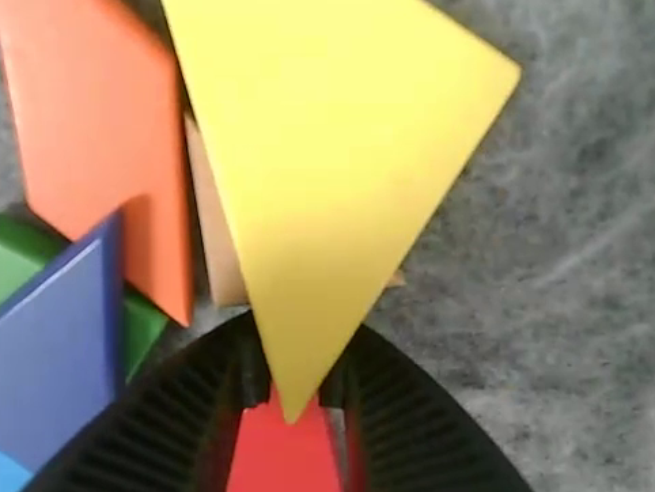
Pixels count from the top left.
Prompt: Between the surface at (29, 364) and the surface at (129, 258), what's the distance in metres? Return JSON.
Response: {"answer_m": 0.026}

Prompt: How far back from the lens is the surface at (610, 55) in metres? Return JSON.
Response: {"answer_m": 0.102}

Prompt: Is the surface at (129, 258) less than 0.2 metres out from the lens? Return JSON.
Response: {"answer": true}

